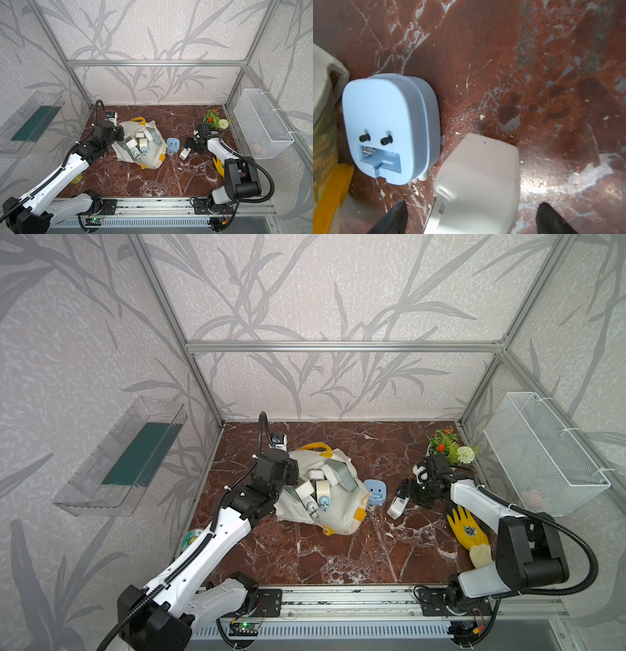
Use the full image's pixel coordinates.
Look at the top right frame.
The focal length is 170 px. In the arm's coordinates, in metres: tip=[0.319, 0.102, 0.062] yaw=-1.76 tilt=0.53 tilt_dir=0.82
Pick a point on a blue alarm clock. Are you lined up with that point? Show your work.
Blue alarm clock: pixel (390, 129)
Spot straight below the gripper: (500, 165)
Offset right in the image ≈ -0.081 m
Offset up in the image ≈ 0.029 m
Image right, in the arm's axes = (cos(yaw), sin(yaw)) = (cos(-1.76), sin(-1.76)) = (-0.188, -0.982)
Image up, in the arm's axes = (-sin(yaw), cos(yaw)) = (0.982, -0.188)
Move = offset right × image right + offset up × image up = -0.081 × (-0.188, -0.982) + 0.029 × (0.982, -0.188) = (0.044, 0.074) m
Target = tip + move = (0.319, 0.102) + (0.044, 0.074) = (0.363, 0.176) m
Distance to move = √(0.044² + 0.074²) = 0.086 m
Lined up (within 0.02 m)? 0.086 ≥ 0.02, so no
